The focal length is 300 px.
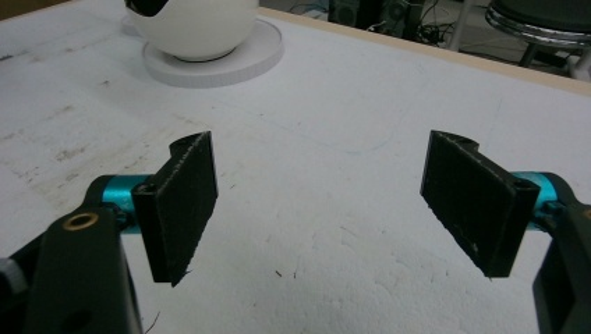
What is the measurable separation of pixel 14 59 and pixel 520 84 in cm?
59.0

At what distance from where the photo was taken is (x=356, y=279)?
0.173m

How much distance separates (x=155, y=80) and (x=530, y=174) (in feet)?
1.133

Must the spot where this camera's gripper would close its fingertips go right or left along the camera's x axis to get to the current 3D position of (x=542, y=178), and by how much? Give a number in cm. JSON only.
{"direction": "right", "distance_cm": 6.1}

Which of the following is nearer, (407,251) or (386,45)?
(407,251)

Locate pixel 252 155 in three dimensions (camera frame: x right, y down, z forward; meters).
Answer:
(-0.034, -0.010, 0.246)

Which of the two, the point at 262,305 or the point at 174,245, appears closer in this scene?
the point at 174,245

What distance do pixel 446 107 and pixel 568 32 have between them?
2.318 ft

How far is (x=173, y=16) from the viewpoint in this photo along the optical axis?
0.271m

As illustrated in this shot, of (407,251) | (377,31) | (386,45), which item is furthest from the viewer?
(377,31)

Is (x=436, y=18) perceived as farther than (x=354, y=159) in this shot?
Yes

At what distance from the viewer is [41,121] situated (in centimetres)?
28.4

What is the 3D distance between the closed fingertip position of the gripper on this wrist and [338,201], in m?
0.103

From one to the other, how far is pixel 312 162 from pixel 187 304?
0.131 meters

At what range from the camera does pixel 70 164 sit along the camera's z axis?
0.797 ft

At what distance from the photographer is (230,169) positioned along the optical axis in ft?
0.774

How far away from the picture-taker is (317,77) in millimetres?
330

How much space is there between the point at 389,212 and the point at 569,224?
0.138 m

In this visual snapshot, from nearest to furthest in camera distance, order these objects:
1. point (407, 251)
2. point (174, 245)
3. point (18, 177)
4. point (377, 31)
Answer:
point (174, 245), point (407, 251), point (18, 177), point (377, 31)

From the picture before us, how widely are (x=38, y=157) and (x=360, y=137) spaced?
270 mm

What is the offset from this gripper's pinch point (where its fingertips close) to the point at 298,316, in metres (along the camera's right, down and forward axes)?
(-0.007, 0.071, 0.048)

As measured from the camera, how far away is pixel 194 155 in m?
0.096

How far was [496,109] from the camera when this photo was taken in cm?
28.3

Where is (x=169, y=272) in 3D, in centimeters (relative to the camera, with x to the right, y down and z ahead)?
(-3.3, 2.7, 7.9)

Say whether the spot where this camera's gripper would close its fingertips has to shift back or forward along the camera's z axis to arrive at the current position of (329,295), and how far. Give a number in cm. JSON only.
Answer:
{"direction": "forward", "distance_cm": 5.5}

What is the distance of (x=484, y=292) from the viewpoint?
0.166 meters

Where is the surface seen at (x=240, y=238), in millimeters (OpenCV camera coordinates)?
(-35, 45, 193)
